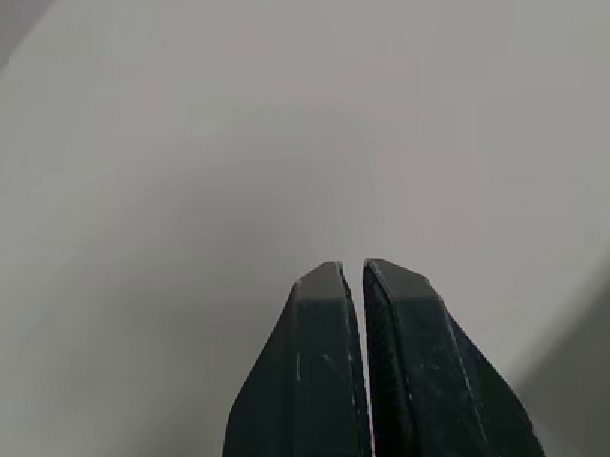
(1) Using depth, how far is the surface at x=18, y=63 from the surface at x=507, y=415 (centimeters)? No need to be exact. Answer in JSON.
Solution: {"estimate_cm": 29}
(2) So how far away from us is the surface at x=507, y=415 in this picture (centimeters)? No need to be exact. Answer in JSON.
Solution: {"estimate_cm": 6}
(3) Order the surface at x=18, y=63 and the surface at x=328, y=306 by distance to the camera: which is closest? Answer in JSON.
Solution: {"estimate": "surface at x=328, y=306"}
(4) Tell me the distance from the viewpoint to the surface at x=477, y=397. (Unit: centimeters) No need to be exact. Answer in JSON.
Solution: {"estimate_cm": 7}
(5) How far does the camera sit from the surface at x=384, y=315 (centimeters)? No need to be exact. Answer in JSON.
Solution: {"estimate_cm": 8}
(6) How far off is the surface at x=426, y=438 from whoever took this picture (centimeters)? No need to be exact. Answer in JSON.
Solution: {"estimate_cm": 6}
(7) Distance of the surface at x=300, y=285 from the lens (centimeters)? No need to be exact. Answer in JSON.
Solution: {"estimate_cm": 8}
